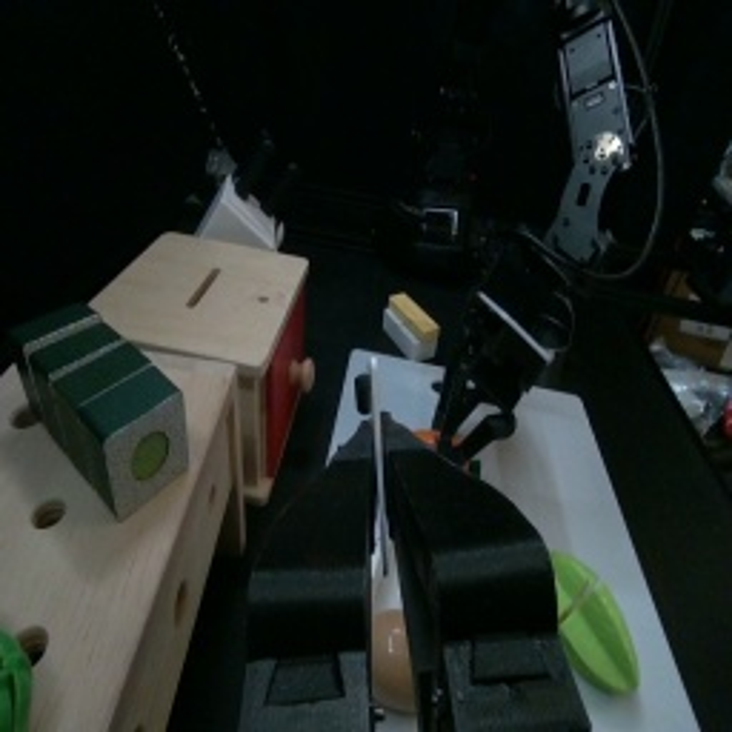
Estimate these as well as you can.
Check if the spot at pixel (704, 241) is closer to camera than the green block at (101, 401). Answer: no
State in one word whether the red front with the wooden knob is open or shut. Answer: Shut
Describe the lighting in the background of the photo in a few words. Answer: Very dark and dim
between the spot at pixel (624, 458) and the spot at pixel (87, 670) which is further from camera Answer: The spot at pixel (624, 458) is further away.
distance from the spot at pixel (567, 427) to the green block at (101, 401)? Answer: They're about 0.46 metres apart.
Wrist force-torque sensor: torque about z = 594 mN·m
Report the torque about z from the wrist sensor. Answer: 594 mN·m
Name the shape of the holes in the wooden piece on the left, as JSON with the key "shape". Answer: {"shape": "round"}
